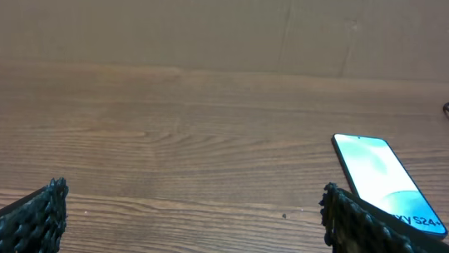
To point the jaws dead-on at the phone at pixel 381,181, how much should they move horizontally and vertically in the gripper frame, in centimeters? 22.4 right and 15.7 down
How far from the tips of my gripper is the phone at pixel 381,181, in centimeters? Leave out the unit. 32.9
